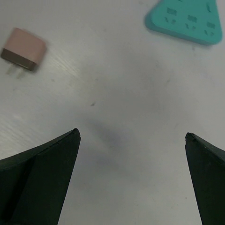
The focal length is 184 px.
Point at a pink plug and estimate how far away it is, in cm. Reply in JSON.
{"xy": [23, 50], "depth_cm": 23.6}
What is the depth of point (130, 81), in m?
0.320
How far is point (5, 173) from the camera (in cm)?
6.8
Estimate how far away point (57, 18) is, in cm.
27.1
